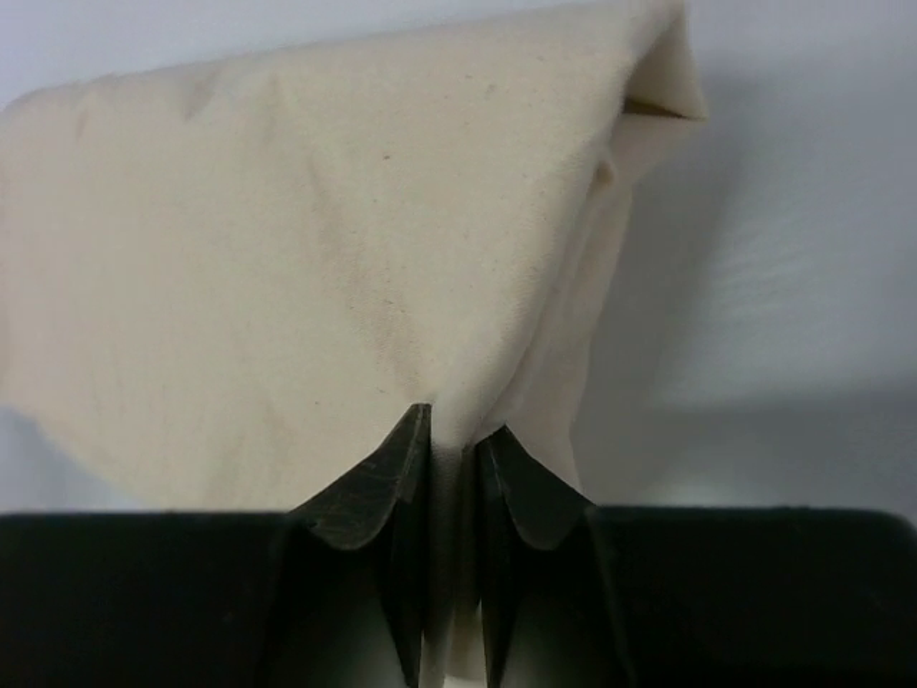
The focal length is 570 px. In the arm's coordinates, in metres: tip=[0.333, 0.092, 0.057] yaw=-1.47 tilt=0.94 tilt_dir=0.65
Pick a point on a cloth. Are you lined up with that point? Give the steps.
Cloth: at (453, 437)
Spot straight below the gripper: (533, 384)
Offset right in the picture ≈ 0.022 m (measured in the arm's xy plane; from this camera angle, the point appears left of the landing spot)
Offset up in the picture ≈ 0.003 m
Picture right, in the arm's axes = (cos(yaw), sin(yaw)) = (cos(-1.47), sin(-1.47)) = (0.101, -0.995)
Picture up, in the arm's axes = (-sin(yaw), cos(yaw)) = (0.995, 0.101)
Move = offset right * picture right + offset up * picture up = 0.022 * (0.101, -0.995) + 0.003 * (0.995, 0.101) = (0.005, -0.022) m
Target = tip + move = (0.333, 0.092) + (0.005, -0.022) = (0.338, 0.070) m
Length of the move = sqrt(0.005^2 + (-0.022)^2) = 0.023 m
Lined up (within 0.02 m)? 0.023 >= 0.02, so no
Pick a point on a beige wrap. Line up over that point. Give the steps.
Beige wrap: at (330, 244)
Spot straight below the gripper: (533, 384)
Offset right in the picture ≈ -0.060 m
Offset up in the picture ≈ 0.046 m
Picture right, in the arm's axes = (cos(yaw), sin(yaw)) = (cos(-1.47), sin(-1.47)) = (0.101, -0.995)
Picture up, in the arm's axes = (-sin(yaw), cos(yaw)) = (0.995, 0.101)
Move = offset right * picture right + offset up * picture up = -0.060 * (0.101, -0.995) + 0.046 * (0.995, 0.101) = (0.040, 0.064) m
Target = tip + move = (0.333, 0.092) + (0.040, 0.064) = (0.373, 0.156) m
Length of the move = sqrt(0.040^2 + 0.064^2) = 0.075 m
Lined up already (within 0.02 m)? 0.075 >= 0.02, so no
